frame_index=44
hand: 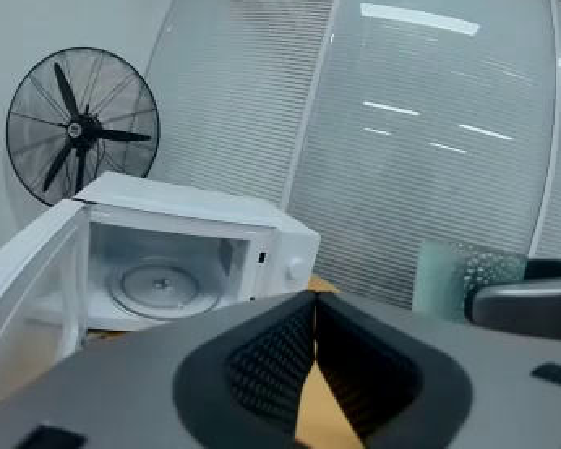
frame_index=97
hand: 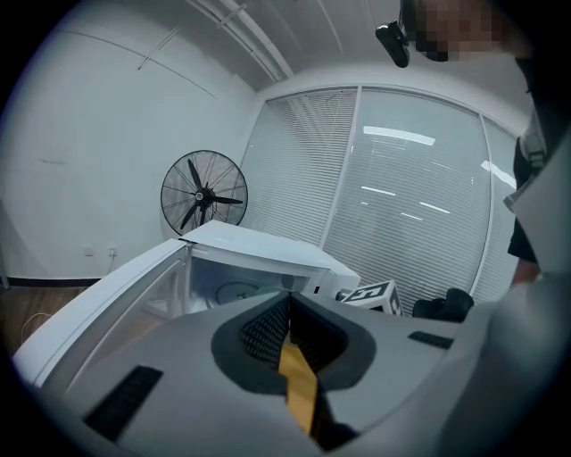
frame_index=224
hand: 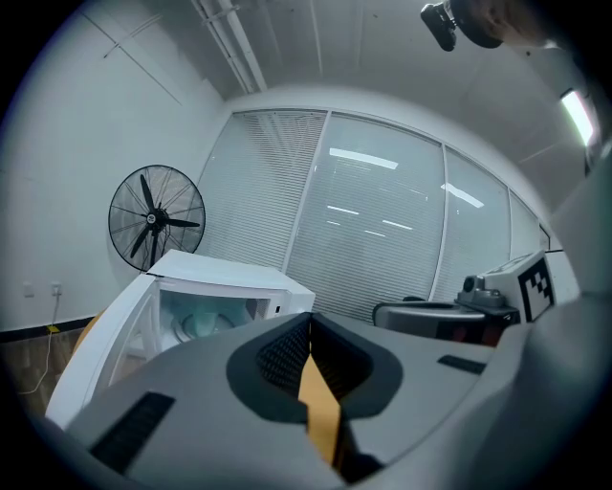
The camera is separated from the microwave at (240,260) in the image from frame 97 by 26cm.
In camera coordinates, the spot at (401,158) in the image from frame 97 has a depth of 66cm.
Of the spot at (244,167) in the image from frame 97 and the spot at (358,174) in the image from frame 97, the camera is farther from the spot at (244,167) in the image from frame 97.
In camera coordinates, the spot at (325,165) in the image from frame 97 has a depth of 92cm.
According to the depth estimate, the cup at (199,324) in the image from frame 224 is 37cm from the camera.
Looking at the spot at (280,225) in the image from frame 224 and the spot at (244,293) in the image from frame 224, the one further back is the spot at (280,225) in the image from frame 224.
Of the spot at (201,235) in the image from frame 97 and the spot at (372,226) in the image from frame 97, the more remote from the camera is the spot at (372,226) in the image from frame 97.
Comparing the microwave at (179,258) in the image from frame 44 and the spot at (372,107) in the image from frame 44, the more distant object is the spot at (372,107) in the image from frame 44.
